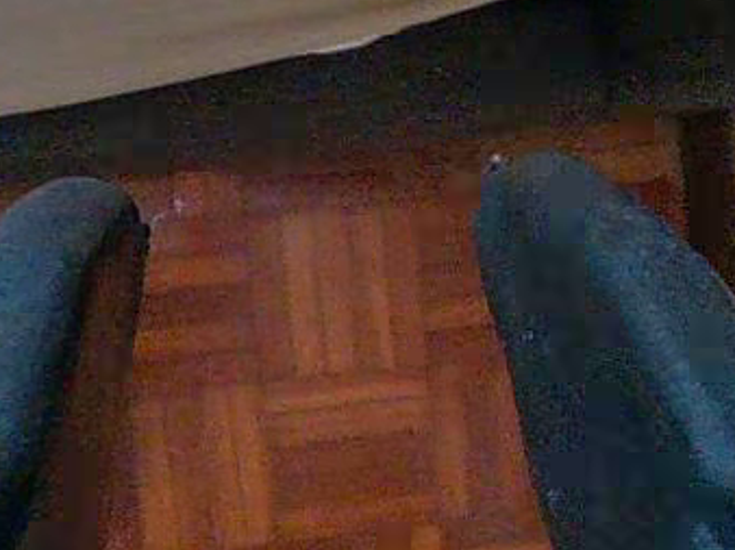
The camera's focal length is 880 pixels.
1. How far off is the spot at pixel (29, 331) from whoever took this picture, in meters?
approx. 0.063 meters
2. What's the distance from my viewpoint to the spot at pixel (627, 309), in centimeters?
approx. 6.8 centimeters
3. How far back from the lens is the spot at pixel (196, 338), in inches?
approx. 29.7 inches
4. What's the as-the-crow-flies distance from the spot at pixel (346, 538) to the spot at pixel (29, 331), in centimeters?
approx. 77.3 centimeters
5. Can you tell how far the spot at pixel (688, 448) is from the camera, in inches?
approx. 2.3 inches
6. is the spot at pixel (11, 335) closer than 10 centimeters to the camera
yes
